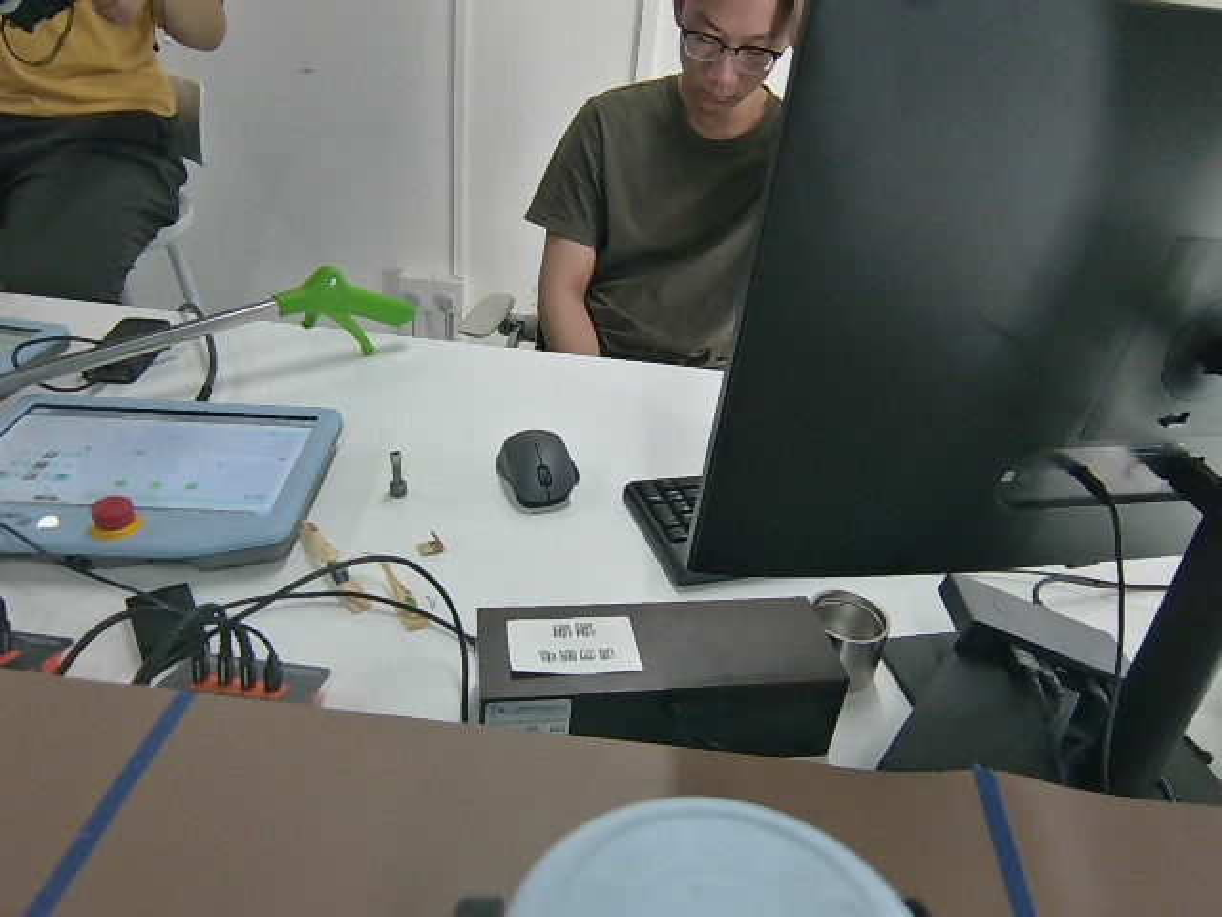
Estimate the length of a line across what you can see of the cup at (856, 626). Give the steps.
Actual size ≈ 6.0 cm
Edge pixels: (841, 591), (875, 670)
Size in the image = √((875 − 841)² + (670 − 591)²) = 86 px
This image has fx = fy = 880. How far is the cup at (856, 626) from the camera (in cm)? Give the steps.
Distance = focal length × actual size / size in the image = 880 × 6.0 / 86 = 61.4 cm
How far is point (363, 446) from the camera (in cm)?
85.8
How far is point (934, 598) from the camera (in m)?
0.727
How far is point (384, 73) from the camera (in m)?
2.085
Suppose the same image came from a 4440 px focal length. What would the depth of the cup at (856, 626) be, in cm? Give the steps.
Distance = focal length × actual size / size in the image = 4440 × 6.0 / 86 = 309.8 cm
